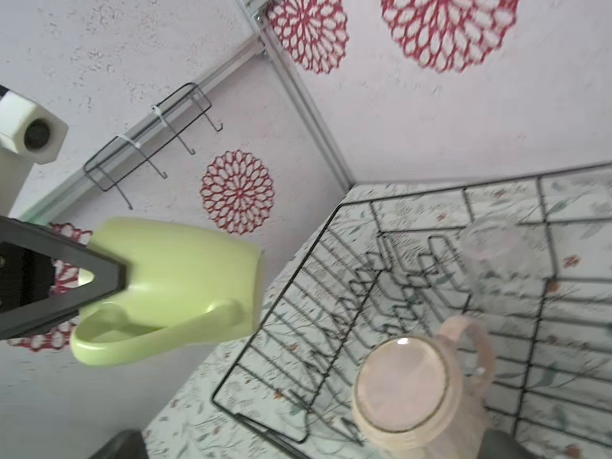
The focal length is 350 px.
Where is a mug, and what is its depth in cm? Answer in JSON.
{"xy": [191, 296], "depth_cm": 21.4}
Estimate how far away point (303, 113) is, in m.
0.815
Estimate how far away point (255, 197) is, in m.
0.787
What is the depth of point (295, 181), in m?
0.842
